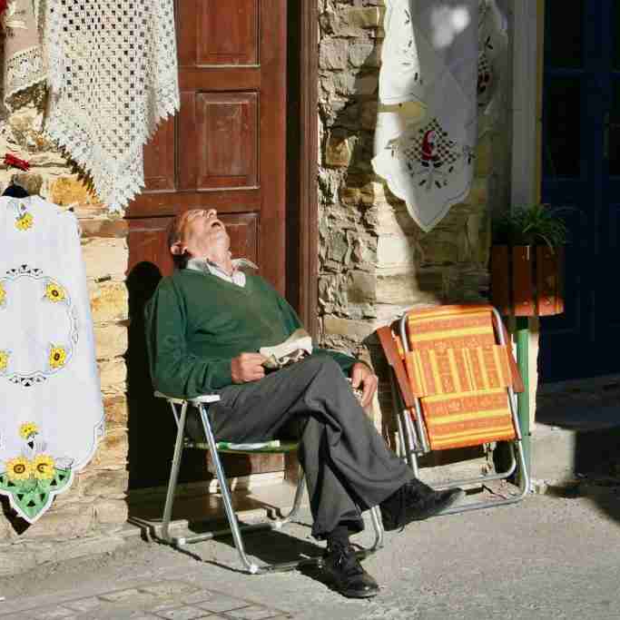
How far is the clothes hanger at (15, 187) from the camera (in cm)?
630.1
